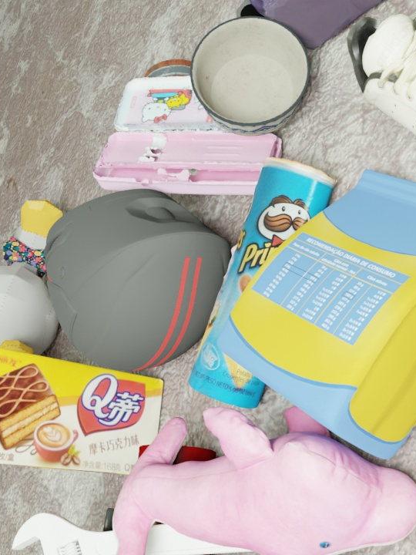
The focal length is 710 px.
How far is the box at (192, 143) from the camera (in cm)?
76.8
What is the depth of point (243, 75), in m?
0.677
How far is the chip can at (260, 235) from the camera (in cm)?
66.9
